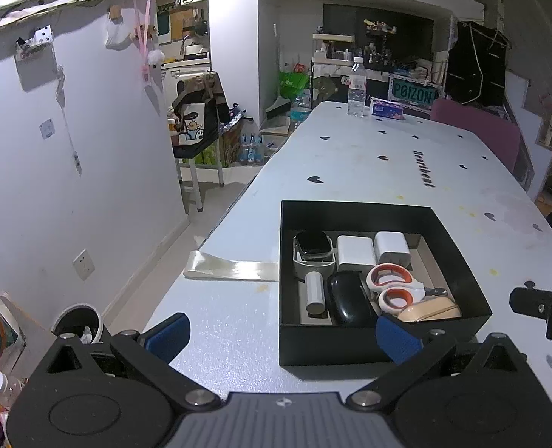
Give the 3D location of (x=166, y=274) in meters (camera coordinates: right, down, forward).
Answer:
(-0.539, 0.241, 1.302)

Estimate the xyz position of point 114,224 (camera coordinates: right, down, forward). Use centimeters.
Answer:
(-67.7, -1.0, 105.0)

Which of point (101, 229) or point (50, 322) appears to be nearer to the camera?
point (50, 322)

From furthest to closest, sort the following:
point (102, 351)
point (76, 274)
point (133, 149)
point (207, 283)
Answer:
point (133, 149)
point (76, 274)
point (207, 283)
point (102, 351)

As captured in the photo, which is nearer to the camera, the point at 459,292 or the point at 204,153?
the point at 459,292

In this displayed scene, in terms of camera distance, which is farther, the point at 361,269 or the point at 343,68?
the point at 343,68

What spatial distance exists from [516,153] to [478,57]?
72.3 centimetres

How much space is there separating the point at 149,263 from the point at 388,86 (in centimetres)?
190.4

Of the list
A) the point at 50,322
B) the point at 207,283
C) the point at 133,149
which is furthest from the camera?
the point at 133,149

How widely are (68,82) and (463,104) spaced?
215.3 cm

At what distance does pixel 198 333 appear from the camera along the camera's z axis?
25.8 centimetres

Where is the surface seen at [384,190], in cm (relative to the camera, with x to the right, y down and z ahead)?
(19.9, -6.5, 49.6)

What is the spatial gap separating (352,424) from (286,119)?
2472 millimetres

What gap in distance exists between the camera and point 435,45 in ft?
5.43

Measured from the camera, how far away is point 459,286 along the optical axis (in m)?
0.25

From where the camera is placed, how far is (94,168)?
895 mm

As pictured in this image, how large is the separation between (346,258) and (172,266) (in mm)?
1220

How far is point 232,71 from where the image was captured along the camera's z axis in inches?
78.59

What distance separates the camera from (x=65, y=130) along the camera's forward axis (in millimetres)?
725

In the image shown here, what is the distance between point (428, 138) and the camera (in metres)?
0.79

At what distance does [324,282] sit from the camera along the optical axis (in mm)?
300

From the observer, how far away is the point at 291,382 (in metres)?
0.22

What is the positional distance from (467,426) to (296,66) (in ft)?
8.55
